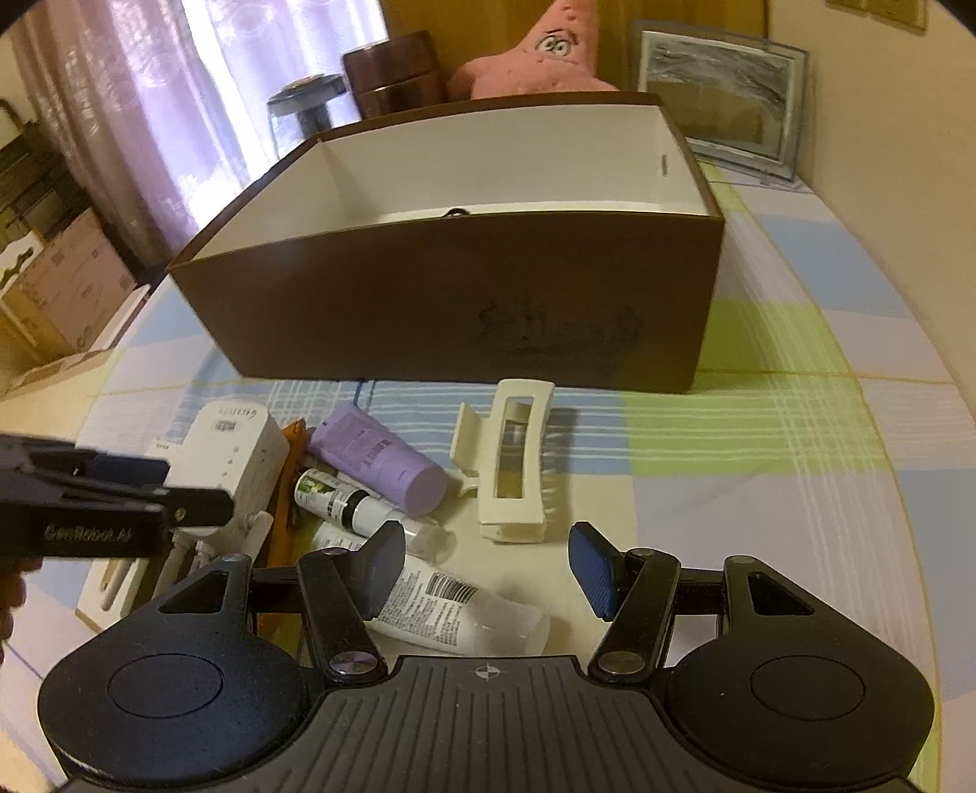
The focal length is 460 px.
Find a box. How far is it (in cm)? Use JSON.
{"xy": [577, 271], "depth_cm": 20.4}
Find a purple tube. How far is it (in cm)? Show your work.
Position in the image: (351, 441)
Edges: (365, 484), (396, 436)
Size in pixels = √((396 - 365)² + (484 - 436)²) = 57 px
True size ≈ 3.1 cm
Distance = focal length × true size / size in pixels = 460 × 3.1 / 57 = 25.0 cm
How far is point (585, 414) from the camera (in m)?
0.262
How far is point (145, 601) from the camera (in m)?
0.197
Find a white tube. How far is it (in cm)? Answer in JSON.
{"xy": [432, 609], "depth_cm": 19.0}
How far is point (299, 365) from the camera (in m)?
0.309
